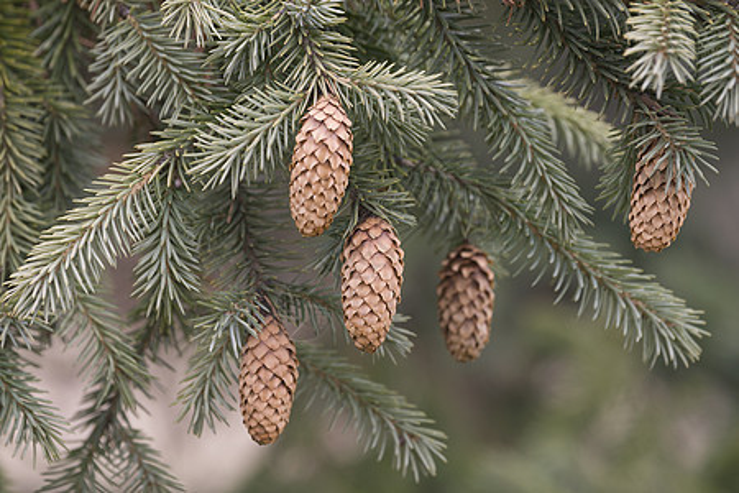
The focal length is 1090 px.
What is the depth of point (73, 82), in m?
0.51
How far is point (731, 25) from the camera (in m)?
0.41
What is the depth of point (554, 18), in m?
0.43
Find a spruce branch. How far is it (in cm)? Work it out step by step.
Location: (573, 265)
Endpoints: (399, 160), (698, 350)
Size in the image = sqrt((698 - 399)^2 + (350 - 160)^2) = 354 px
True size ≈ 15.5 cm
Depth = focal length * true size / size in the image = 1090 * 15.5 / 354 = 47.7 cm
